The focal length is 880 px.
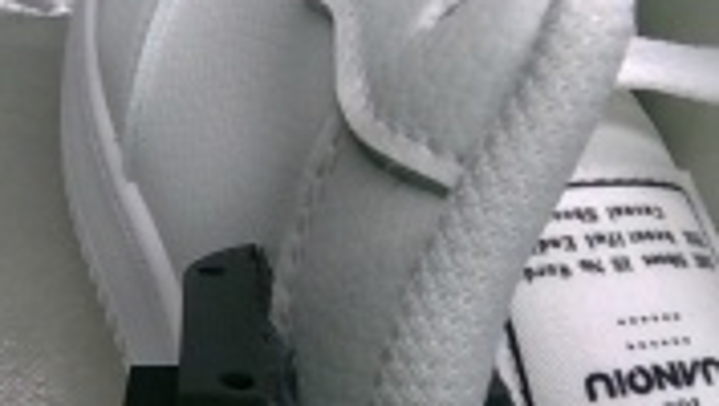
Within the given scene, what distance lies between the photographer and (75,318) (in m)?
0.17

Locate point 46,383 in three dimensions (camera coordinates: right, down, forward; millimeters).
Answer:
(-57, 33, 154)

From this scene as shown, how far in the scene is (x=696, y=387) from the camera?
9.6 cm

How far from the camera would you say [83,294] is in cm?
16.9

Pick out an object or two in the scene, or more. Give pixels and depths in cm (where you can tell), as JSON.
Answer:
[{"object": "tongue label", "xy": [647, 359]}, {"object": "padded collar", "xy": [424, 403], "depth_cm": 7.0}]

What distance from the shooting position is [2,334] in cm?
15.8

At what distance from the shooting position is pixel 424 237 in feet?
0.24

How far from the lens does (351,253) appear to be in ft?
0.26

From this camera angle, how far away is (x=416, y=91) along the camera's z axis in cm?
7.9

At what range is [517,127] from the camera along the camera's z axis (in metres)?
0.07

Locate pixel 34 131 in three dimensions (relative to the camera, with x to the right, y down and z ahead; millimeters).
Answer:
(-73, -16, 192)
